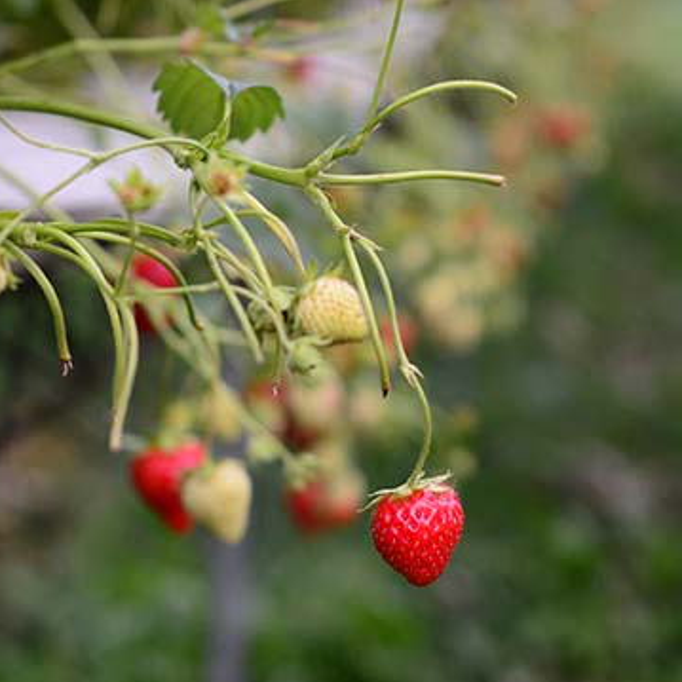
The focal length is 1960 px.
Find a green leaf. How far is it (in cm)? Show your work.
Position in the image: (209, 101)
Opposite edges: (154, 88), (282, 116)
Apparent size = sqrt((282 - 154)^2 + (116 - 88)^2) = 131 px
Actual size: about 3.8 cm
Distance = focal length * actual size / apparent size = 1960 * 3.8 / 131 = 56.9 cm
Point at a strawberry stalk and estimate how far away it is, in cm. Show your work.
Position in the image: (50, 304)
Opposite edges: (14, 244), (71, 369)
Apparent size = sqrt((71 - 14)^2 + (369 - 244)^2) = 137 px
Actual size: about 3.7 cm
Distance = focal length * actual size / apparent size = 1960 * 3.7 / 137 = 52.9 cm
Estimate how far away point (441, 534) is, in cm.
56.0
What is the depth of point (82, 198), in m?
0.681
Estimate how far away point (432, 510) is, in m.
0.560
